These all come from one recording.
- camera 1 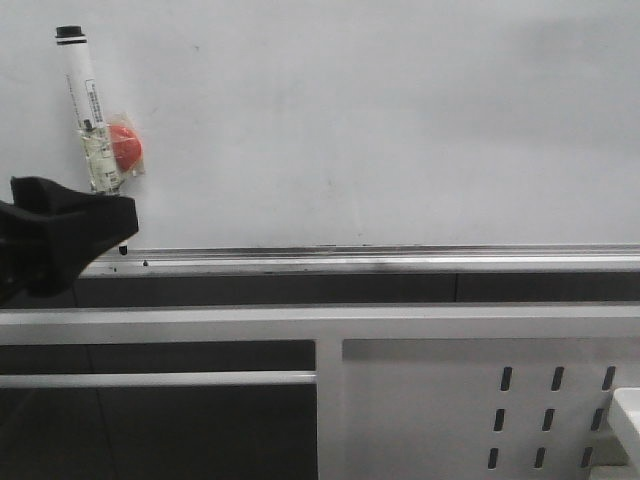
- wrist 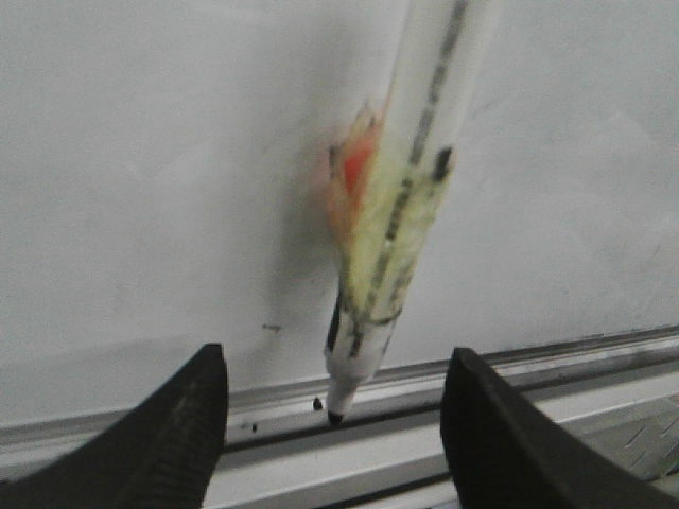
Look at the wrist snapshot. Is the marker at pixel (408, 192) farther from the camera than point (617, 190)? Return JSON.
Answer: {"answer": false}
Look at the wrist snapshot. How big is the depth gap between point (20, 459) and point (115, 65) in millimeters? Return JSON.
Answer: {"answer_mm": 43}
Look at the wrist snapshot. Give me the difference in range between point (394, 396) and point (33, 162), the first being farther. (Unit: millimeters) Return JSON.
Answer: {"answer_mm": 89}
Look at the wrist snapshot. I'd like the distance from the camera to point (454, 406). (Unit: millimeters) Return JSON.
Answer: {"answer_mm": 106}
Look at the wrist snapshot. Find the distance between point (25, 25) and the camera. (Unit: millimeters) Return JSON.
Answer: {"answer_mm": 80}
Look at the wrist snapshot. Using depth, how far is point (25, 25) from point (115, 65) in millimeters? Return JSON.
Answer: {"answer_mm": 13}
